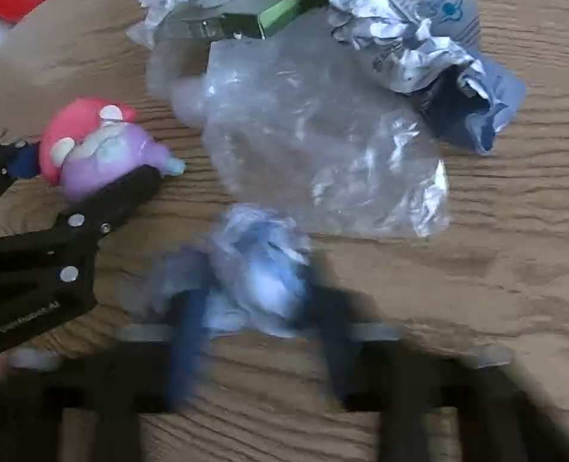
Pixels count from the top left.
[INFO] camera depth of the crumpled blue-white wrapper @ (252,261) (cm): 10.8
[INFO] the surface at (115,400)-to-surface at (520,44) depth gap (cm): 6.8
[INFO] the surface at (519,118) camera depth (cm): 12.8
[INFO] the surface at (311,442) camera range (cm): 12.4
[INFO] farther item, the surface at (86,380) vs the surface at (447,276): surface at (447,276)
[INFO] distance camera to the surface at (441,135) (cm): 12.6
